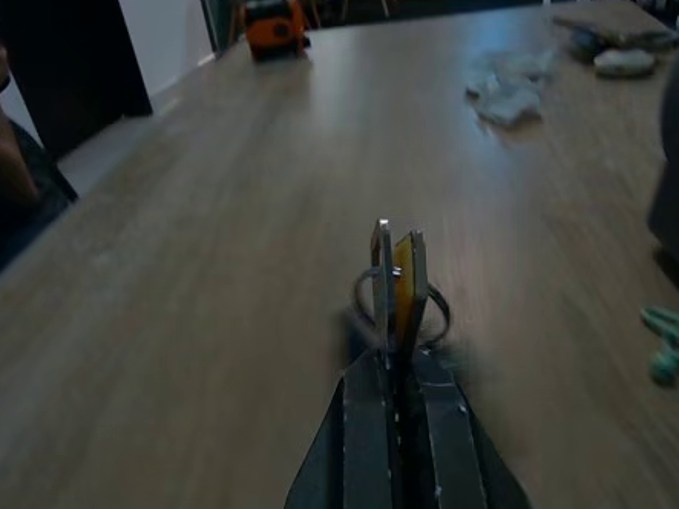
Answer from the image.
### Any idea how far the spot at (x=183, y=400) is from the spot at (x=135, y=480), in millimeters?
About 50 millimeters.

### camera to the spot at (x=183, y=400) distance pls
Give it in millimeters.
About 315 millimeters.

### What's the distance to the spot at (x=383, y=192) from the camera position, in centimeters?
About 49 centimeters.

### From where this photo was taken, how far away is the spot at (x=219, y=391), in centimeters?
About 32 centimeters.

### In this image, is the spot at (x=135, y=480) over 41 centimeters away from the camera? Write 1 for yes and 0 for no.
0

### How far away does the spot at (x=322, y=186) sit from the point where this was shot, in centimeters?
About 52 centimeters.

